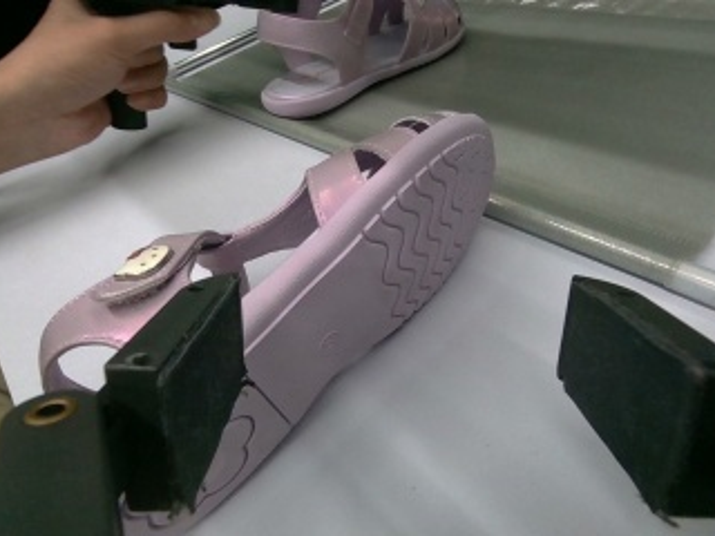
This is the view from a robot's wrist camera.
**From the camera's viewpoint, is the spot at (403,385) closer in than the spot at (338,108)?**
yes

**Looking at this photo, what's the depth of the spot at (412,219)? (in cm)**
From where the picture was taken, the spot at (412,219) is about 14.9 cm away.

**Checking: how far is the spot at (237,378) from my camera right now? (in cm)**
The distance from the camera to the spot at (237,378) is 9.4 cm.

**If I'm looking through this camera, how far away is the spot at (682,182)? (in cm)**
Seen from the camera, the spot at (682,182) lies at a depth of 21.1 cm.

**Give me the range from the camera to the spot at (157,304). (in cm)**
The spot at (157,304) is at a depth of 13.3 cm.

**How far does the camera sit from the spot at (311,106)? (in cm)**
From the lens, the spot at (311,106) is about 31.1 cm away.

